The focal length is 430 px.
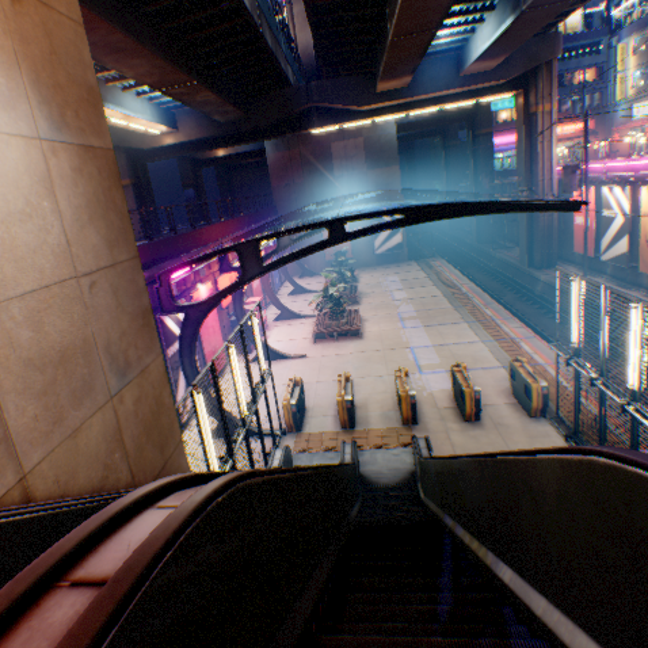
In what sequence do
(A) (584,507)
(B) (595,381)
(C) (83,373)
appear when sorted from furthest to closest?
(B) (595,381)
(C) (83,373)
(A) (584,507)

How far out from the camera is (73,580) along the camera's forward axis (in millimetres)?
1279

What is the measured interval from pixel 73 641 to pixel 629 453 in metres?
1.86

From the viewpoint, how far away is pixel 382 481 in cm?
1241

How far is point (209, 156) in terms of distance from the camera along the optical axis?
44491 millimetres

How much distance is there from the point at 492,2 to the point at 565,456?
85.3ft

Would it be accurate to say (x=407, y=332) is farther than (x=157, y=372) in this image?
Yes

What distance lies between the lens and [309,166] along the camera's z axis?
4089cm

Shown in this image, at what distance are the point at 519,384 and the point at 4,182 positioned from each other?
49.9 feet

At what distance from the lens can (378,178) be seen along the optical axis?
1613 inches

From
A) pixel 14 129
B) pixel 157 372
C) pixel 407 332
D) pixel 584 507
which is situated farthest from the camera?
pixel 407 332

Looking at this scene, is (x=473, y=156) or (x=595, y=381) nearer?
(x=595, y=381)

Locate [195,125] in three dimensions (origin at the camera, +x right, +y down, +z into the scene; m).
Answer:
(-9.53, -14.74, 30.72)

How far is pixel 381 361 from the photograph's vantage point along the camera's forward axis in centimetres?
2049

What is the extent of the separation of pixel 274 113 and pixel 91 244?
2901cm

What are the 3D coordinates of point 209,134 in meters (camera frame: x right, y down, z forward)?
(-8.54, -14.06, 30.88)

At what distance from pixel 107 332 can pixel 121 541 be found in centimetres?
420

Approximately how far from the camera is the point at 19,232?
3.85 m

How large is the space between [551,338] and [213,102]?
74.5ft

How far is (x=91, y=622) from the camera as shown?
1.01 m

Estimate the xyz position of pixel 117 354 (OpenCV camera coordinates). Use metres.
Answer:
(-2.63, 0.38, 5.31)

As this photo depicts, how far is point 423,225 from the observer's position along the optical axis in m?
78.9

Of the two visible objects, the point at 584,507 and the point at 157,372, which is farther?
the point at 157,372
